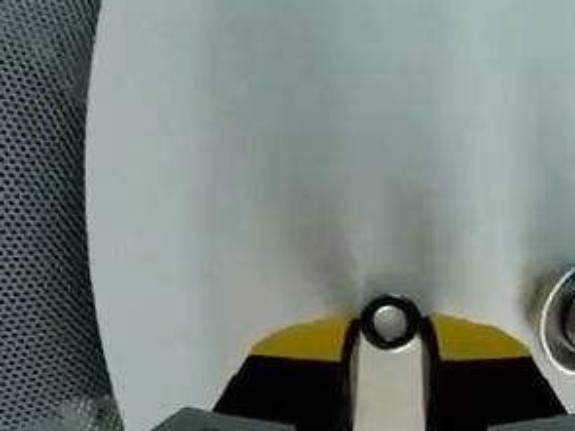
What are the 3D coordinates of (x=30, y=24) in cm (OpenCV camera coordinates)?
(-13.1, -8.1, 15.6)

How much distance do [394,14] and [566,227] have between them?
0.094 m

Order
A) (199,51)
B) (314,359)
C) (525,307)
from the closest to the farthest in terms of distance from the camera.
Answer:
(314,359) < (525,307) < (199,51)

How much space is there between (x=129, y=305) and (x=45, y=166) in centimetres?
7.4

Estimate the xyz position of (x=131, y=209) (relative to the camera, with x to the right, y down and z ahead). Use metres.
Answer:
(-0.060, 0.000, 0.150)

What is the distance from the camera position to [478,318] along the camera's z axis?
12.0cm

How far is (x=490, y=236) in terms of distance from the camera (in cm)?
11.9

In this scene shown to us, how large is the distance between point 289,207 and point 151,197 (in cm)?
5.3

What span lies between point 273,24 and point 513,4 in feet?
0.286

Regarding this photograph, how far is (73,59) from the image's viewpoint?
16.8 centimetres

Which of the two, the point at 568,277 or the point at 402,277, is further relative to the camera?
the point at 402,277

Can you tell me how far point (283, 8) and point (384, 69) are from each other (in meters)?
0.044

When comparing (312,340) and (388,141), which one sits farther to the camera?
(388,141)

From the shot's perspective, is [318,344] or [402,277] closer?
[318,344]

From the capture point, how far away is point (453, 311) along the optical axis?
122 mm

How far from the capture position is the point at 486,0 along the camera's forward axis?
0.383 ft

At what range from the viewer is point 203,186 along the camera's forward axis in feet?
0.465

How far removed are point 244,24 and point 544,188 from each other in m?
0.120

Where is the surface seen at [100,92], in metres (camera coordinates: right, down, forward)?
(-0.080, -0.046, 0.154)

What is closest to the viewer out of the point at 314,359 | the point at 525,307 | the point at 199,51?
the point at 314,359

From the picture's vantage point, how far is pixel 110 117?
153 millimetres

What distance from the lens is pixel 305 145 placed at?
0.133 metres

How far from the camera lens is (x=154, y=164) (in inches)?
5.78
